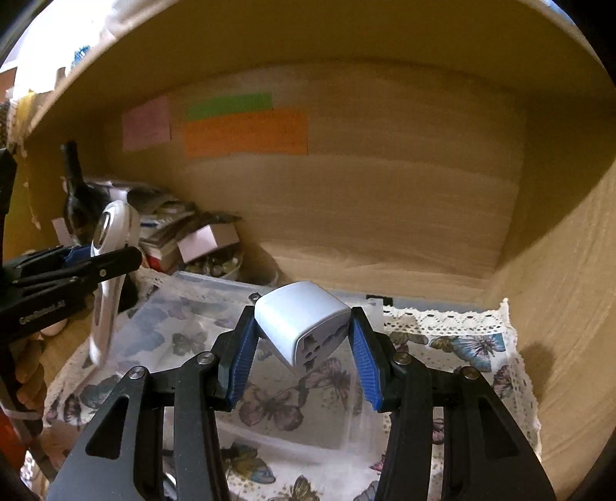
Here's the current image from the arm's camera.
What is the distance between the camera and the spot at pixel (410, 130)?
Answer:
245 mm
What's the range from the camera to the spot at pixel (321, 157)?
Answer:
295 mm
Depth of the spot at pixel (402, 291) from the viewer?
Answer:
364 mm
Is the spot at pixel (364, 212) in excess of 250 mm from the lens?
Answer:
yes
